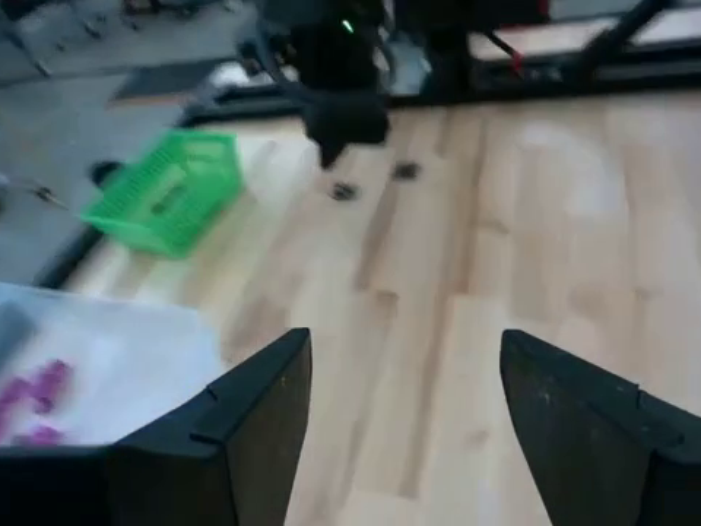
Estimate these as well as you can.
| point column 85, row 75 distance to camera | 364.7 cm. |
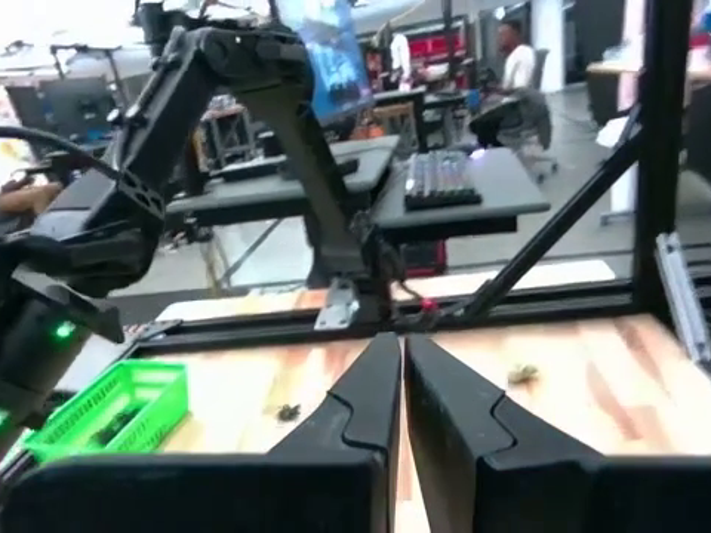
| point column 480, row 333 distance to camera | 63.1 cm. |
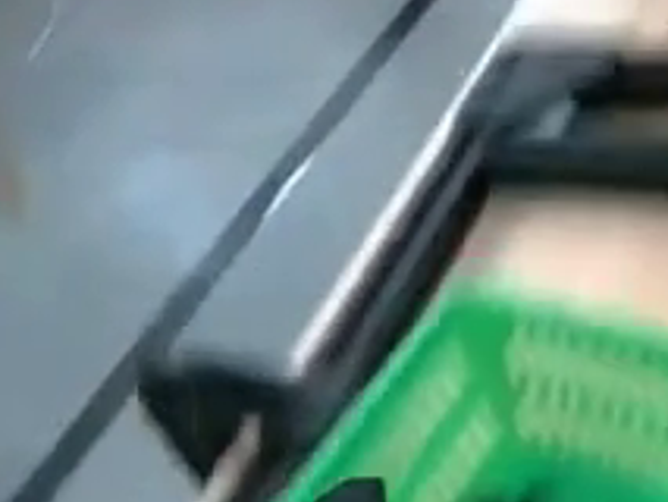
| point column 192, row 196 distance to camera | 212.8 cm. |
